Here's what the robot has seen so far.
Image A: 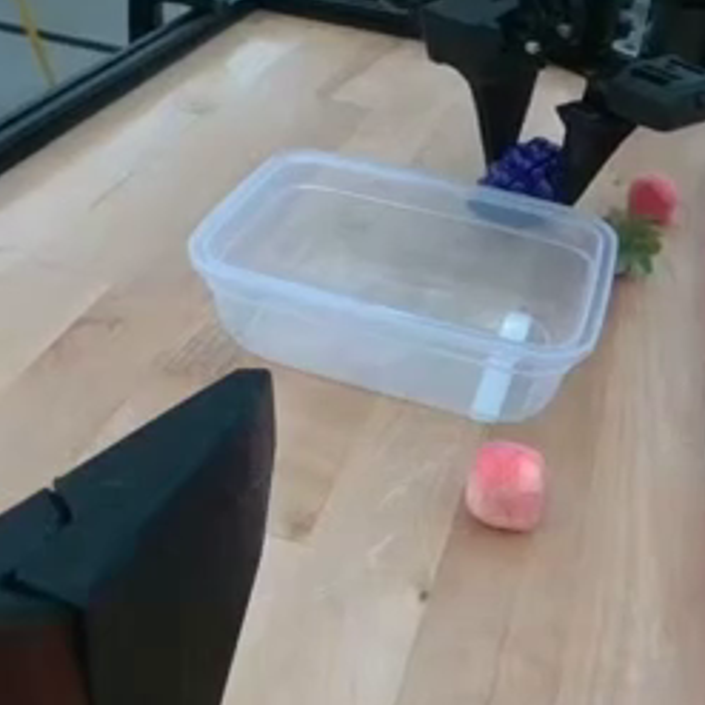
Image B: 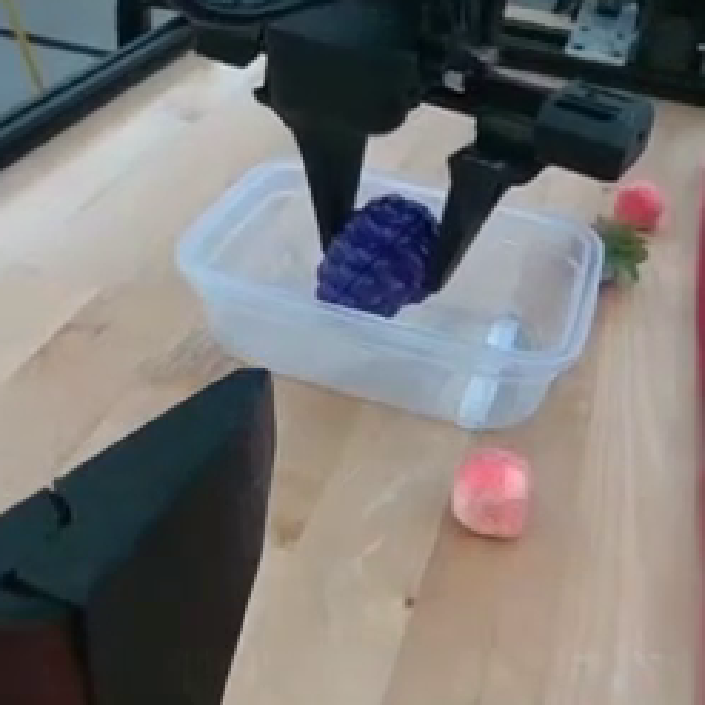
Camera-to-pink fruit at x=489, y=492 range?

The distance from the camera to the pink fruit at x=489, y=492 is 12.8 in.

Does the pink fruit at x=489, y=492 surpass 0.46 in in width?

yes

